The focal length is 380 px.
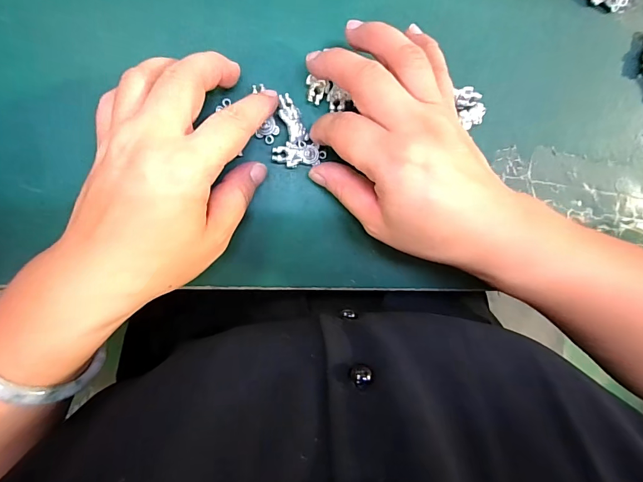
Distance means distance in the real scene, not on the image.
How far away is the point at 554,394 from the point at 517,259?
66 mm

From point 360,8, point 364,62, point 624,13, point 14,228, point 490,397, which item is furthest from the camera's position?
point 624,13

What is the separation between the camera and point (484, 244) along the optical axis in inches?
7.82

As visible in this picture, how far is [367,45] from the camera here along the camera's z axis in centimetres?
20.5

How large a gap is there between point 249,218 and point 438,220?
11.6cm

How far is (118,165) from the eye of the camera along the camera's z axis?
6.84 inches

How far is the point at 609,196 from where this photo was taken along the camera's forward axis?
0.279 m

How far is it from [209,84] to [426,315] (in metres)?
0.164

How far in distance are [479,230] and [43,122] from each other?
0.248 m

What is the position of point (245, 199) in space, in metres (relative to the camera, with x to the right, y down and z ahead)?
(-0.043, -0.023, 0.214)

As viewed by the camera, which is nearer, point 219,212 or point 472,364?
point 472,364

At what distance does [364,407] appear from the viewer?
0.151 metres

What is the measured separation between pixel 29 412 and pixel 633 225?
0.395 m

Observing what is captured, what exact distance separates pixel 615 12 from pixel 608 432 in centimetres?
26.8

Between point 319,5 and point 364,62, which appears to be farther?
point 319,5

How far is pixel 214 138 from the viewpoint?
0.182 meters

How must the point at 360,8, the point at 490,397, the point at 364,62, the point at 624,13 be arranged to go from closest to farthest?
the point at 490,397, the point at 364,62, the point at 360,8, the point at 624,13

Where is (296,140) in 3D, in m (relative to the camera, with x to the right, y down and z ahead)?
(-0.015, -0.061, 0.232)

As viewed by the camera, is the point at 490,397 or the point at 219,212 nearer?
the point at 490,397

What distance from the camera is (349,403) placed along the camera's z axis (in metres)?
0.154

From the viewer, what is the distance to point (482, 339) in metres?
0.194

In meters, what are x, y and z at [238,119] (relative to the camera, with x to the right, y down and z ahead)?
(-0.042, -0.061, 0.192)

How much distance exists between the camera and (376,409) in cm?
14.9
